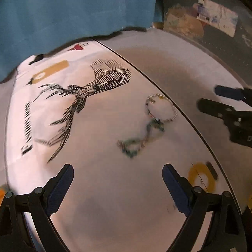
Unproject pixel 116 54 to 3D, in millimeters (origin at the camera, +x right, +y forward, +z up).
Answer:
(-23, 276, 191)

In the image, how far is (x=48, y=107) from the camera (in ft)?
0.606

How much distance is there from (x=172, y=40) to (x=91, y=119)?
44.7 cm

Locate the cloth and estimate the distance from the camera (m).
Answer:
[99, 147], 0.150 m

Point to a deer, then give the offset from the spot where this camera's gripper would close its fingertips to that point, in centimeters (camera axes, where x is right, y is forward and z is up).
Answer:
[87,93], offset (-5.8, 7.0, 9.9)

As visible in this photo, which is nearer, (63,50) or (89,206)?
(89,206)

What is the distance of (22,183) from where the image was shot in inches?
4.47

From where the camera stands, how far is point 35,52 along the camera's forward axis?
0.273 metres

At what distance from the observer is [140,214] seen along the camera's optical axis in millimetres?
109

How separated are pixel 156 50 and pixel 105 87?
222 millimetres

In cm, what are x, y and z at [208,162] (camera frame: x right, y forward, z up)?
(12.4, 14.0, -5.2)

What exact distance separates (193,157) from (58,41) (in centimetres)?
45.9

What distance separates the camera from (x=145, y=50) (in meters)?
0.292

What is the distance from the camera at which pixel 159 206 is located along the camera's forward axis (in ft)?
0.373

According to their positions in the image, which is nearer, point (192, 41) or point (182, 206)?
point (182, 206)

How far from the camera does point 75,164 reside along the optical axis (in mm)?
137

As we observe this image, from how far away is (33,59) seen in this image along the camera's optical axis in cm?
30.3

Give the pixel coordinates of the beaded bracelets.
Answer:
[149,124]

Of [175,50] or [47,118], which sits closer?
[47,118]

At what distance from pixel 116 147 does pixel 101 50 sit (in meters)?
0.289
